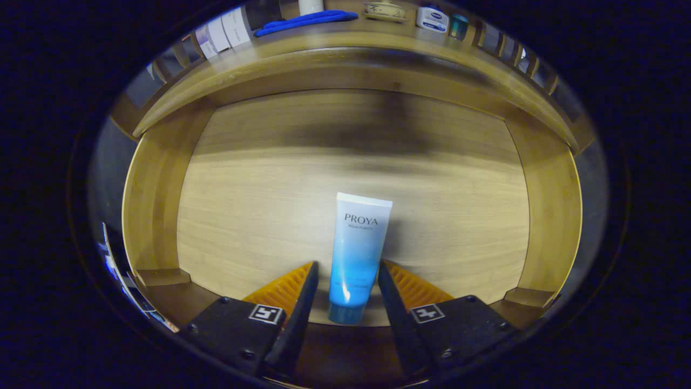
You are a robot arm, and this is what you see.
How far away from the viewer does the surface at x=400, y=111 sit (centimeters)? 17.9
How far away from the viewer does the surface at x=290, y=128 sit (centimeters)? 17.8
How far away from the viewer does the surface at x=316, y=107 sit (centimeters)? 18.4
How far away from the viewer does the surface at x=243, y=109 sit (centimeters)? 18.9
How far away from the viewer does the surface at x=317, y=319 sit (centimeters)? 13.4
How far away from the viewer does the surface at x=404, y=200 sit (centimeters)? 15.8
